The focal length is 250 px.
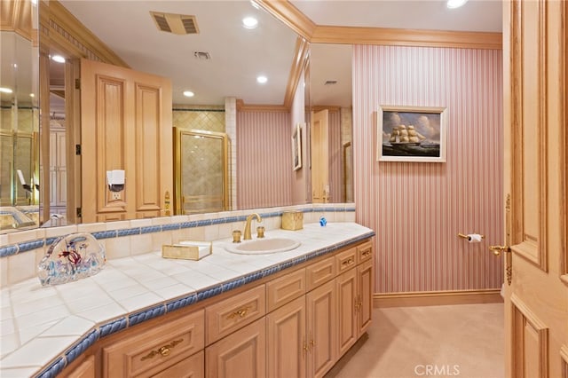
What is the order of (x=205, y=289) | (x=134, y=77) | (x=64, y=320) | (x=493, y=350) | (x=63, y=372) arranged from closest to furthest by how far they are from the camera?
(x=63, y=372), (x=64, y=320), (x=205, y=289), (x=134, y=77), (x=493, y=350)

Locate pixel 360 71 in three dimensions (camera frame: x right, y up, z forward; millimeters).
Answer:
(755, 1156, 2432)

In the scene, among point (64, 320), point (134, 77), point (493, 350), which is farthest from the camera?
point (493, 350)

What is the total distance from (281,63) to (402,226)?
74.8 inches

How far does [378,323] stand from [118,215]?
2.21 metres

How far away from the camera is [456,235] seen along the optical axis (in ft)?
8.20

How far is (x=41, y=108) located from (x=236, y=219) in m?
1.17

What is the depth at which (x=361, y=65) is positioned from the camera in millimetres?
2434

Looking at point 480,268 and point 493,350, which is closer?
point 493,350

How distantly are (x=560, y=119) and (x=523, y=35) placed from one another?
368 millimetres

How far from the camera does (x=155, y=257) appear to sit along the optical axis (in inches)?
50.8

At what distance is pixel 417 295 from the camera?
8.13 feet

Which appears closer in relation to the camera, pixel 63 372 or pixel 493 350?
pixel 63 372

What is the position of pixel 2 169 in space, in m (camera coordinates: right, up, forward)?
(-1.10, 0.07, 0.97)

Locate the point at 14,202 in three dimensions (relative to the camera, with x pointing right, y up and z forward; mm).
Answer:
(-1095, -56, 1006)

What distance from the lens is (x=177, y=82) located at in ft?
4.92

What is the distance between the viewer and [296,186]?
2252mm

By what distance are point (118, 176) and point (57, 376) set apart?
3.21 feet

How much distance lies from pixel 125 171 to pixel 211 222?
1.91 ft

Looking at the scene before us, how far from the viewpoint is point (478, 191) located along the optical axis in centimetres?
251

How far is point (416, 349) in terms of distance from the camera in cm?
186

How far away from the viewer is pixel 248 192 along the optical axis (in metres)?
1.90

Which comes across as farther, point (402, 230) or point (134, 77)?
point (402, 230)
